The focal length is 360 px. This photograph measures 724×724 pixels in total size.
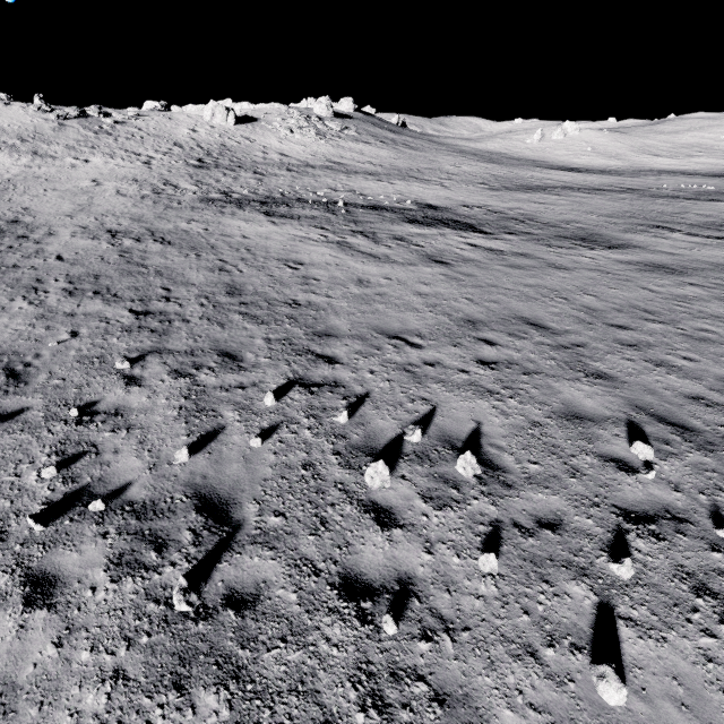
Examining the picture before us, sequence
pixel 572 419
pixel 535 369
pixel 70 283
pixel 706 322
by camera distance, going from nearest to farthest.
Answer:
pixel 572 419 → pixel 535 369 → pixel 706 322 → pixel 70 283

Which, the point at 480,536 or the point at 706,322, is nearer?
the point at 480,536

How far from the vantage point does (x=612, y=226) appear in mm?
20766

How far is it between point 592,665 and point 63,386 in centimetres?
940

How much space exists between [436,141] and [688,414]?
76020 mm

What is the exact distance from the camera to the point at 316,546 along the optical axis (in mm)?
4668

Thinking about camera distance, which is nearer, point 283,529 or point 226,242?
point 283,529

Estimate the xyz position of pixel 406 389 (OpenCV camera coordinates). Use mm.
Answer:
(928, 575, 7516)

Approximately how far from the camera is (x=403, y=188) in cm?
3038

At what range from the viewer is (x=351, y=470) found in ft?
18.8

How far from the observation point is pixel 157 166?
31172 mm

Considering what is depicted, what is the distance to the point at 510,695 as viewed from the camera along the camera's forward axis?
3.50m

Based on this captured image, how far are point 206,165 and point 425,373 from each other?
34711 mm

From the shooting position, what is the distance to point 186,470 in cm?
563

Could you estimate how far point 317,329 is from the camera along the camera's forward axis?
31.4ft

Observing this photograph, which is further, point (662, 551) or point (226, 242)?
point (226, 242)

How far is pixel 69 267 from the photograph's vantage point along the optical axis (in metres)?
12.5

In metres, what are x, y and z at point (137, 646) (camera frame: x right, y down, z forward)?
(-2.32, 2.94, 3.74)

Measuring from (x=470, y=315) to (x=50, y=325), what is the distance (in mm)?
11204

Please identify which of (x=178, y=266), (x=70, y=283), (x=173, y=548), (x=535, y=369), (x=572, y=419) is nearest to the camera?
(x=173, y=548)

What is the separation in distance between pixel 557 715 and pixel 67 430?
7.79 metres

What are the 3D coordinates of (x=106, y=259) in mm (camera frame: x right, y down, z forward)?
(-9392, -3769, 13328)

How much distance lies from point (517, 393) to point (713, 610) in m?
4.10
